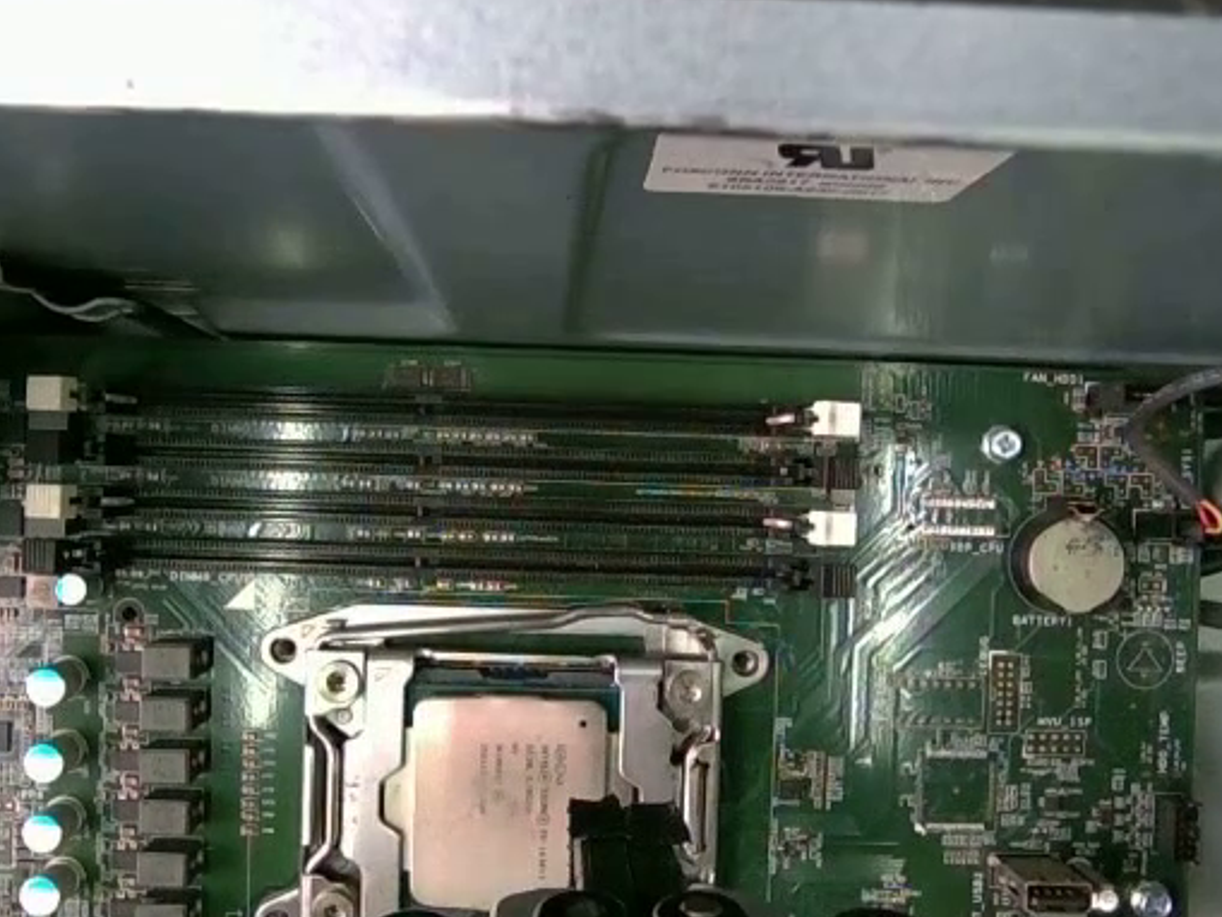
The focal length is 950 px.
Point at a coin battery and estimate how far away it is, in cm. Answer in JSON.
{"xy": [1069, 565], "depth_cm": 19.1}
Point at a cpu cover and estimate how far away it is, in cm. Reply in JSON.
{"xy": [318, 778], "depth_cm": 18.8}
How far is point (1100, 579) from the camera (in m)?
0.191
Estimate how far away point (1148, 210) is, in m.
0.094
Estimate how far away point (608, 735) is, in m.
0.188
